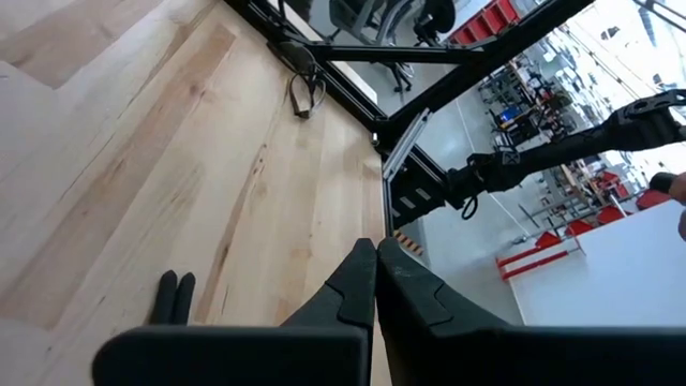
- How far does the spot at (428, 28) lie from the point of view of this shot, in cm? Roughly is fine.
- 340 cm
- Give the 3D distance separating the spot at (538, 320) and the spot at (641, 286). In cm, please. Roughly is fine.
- 81 cm
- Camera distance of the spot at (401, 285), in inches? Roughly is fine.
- 3 in
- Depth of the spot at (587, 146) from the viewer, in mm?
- 599 mm
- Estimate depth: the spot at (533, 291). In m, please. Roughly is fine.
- 3.27 m
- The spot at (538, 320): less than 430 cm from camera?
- yes
